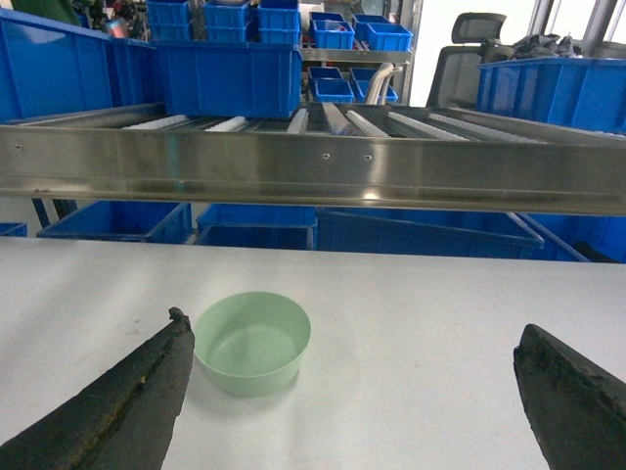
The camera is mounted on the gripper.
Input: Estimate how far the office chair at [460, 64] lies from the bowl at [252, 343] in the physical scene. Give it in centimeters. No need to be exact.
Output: around 192 cm
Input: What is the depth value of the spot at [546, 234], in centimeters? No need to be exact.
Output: around 91 cm
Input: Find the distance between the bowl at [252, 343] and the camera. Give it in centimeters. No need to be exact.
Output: around 44 cm
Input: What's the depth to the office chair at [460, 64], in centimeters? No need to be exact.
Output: around 191 cm
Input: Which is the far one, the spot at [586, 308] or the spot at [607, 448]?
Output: the spot at [586, 308]
